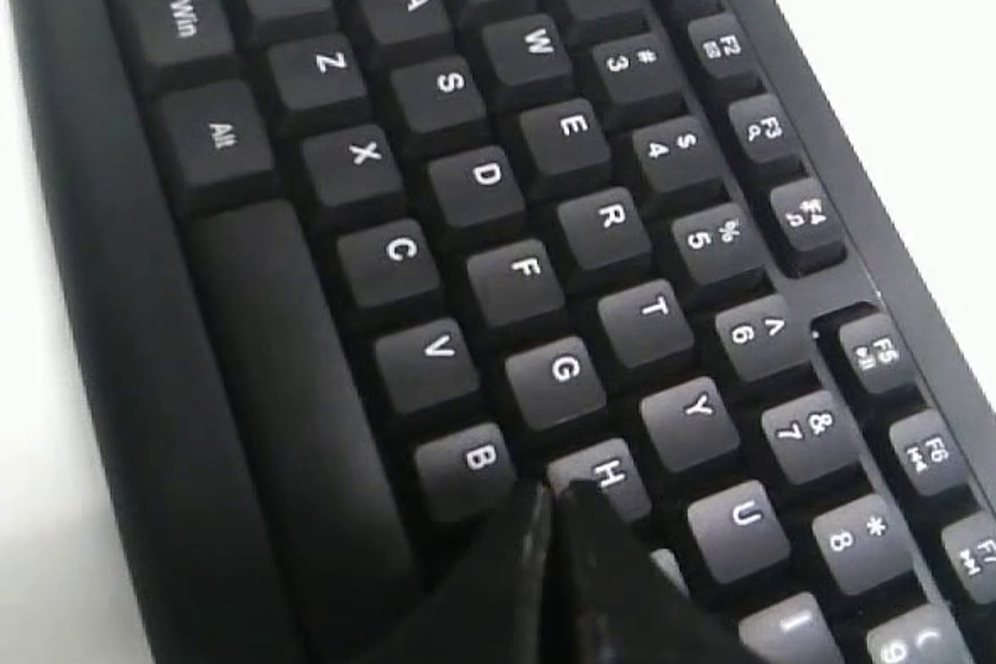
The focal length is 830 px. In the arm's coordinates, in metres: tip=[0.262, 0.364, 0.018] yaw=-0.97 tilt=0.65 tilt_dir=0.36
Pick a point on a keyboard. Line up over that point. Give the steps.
Keyboard: at (492, 268)
Spot straight below the gripper: (537, 586)
Error right in the picture ≈ -0.008 m
Error up in the picture ≈ 0.052 m
Picture right, in the arm's axes = (cos(yaw), sin(yaw)) = (cos(-0.97), sin(-0.97)) = (0.565, -0.825)
Picture up, in the arm's axes = (-sin(yaw), cos(yaw)) = (0.825, 0.565)
Move = error right · picture right + error up · picture up = -0.008 · (0.565, -0.825) + 0.052 · (0.825, 0.565) = (0.038, 0.036) m
New position = tip + move = (0.262, 0.364) + (0.038, 0.036) = (0.300, 0.400) m
Length of the move = √(0.038² + 0.036²) = 0.052 m
Lined up to begin with (within 0.02 m)? 0.052 ≥ 0.02, so no
